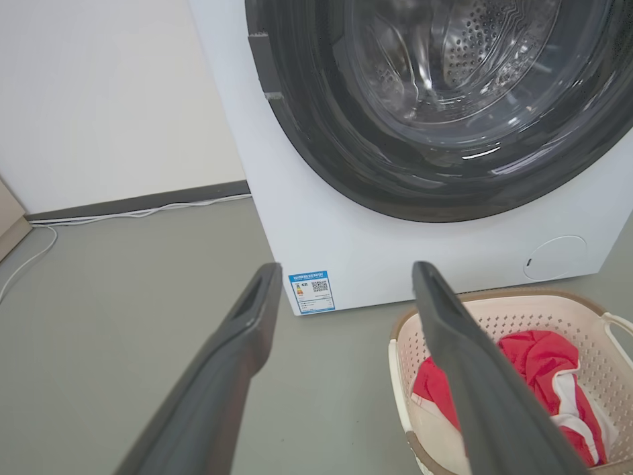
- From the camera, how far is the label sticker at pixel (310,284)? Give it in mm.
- Maybe 588 millimetres.
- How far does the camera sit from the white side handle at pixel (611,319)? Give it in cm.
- The camera is 42.1 centimetres from the white side handle at pixel (611,319).
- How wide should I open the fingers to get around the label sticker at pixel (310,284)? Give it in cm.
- About 6.7 centimetres.
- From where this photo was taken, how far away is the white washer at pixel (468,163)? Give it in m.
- That's 0.455 metres.
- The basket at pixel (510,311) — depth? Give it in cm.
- 50.2 centimetres.
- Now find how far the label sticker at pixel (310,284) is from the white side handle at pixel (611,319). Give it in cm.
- ~44.5 centimetres
